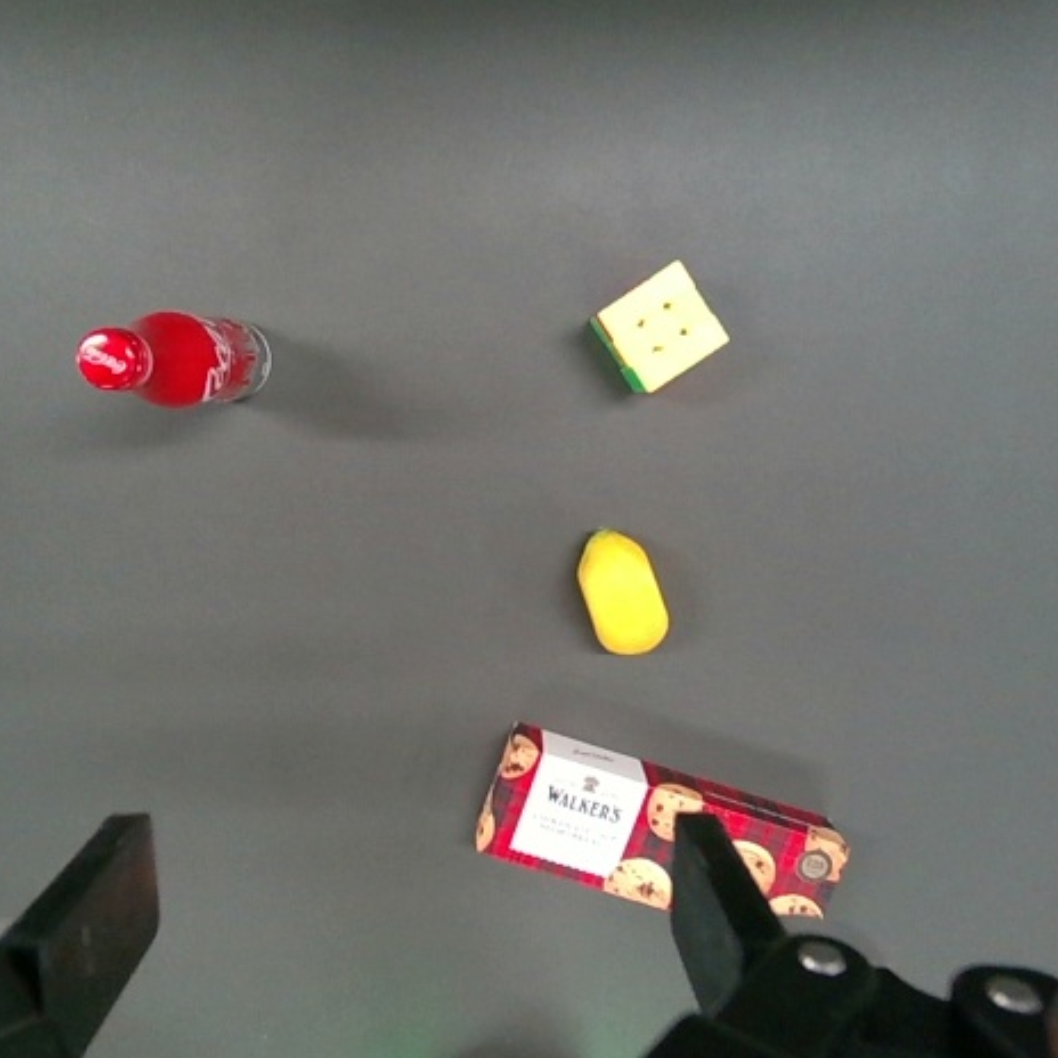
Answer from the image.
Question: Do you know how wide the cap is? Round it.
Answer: 3 centimeters

